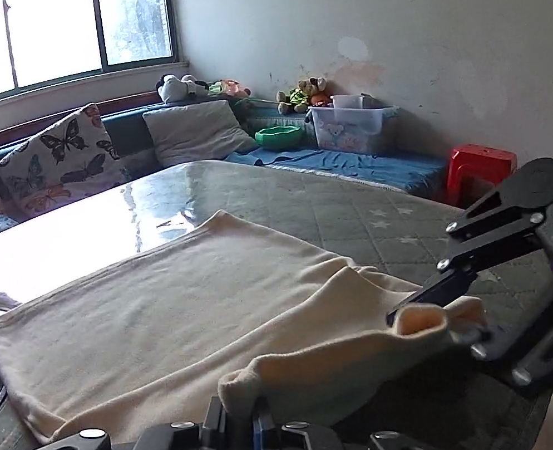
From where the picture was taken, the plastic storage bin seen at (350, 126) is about 213.3 cm away.
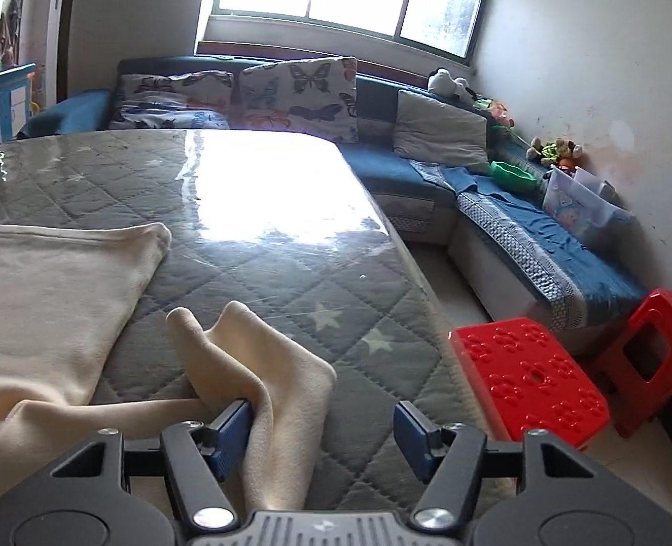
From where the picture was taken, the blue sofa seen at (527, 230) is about 140.9 cm away.
